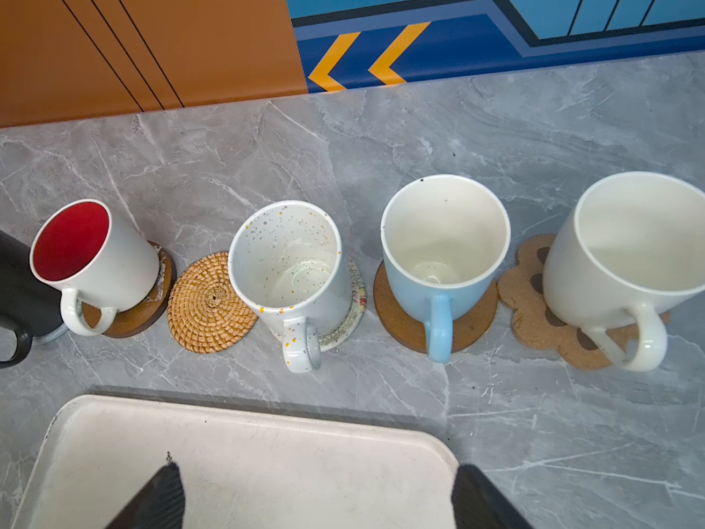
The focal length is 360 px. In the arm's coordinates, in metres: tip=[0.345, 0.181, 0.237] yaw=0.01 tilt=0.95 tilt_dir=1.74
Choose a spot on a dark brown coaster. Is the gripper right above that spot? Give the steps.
Dark brown coaster: at (140, 317)
Going straight down, the gripper lands at: (379, 475)
Gap right in the image ≈ -0.242 m
Gap up in the image ≈ 0.142 m
Image right, in the arm's axes = (cos(yaw), sin(yaw)) = (cos(0.01), sin(0.01)) = (1.000, 0.010)
Image up, in the arm's axes = (-sin(yaw), cos(yaw)) = (-0.010, 1.000)
Move = gap right × image right + gap up × image up = -0.242 × (1.000, 0.010) + 0.142 × (-0.010, 1.000) = (-0.243, 0.140) m
New position = tip + move = (0.345, 0.181) + (-0.243, 0.140) = (0.102, 0.321) m
Distance to move = √((-0.243)² + 0.140²) = 0.280 m
Lined up (within 0.02 m)? 0.280 ≥ 0.02, so no
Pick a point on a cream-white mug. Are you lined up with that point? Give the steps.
Cream-white mug: at (645, 243)
Going straight down, the gripper lands at: (379, 475)
Gap right in the image ≈ 0.206 m
Gap up in the image ≈ 0.139 m
Image right, in the arm's axes = (cos(yaw), sin(yaw)) = (cos(0.01), sin(0.01)) = (1.000, 0.010)
Image up, in the arm's axes = (-sin(yaw), cos(yaw)) = (-0.010, 1.000)
Move = gap right × image right + gap up × image up = 0.206 × (1.000, 0.010) + 0.139 × (-0.010, 1.000) = (0.205, 0.141) m
New position = tip + move = (0.345, 0.181) + (0.205, 0.141) = (0.550, 0.322) m
Distance to move = √(0.205² + 0.141²) = 0.249 m
Lined up (within 0.02 m)? 0.249 ≥ 0.02, so no
